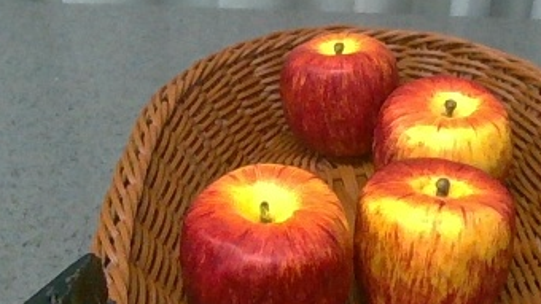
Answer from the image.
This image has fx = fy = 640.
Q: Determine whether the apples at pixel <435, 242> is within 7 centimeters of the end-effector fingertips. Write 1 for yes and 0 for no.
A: 0
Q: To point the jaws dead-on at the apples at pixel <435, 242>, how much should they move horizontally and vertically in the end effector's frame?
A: right by 4.1 centimeters and down by 8.8 centimeters
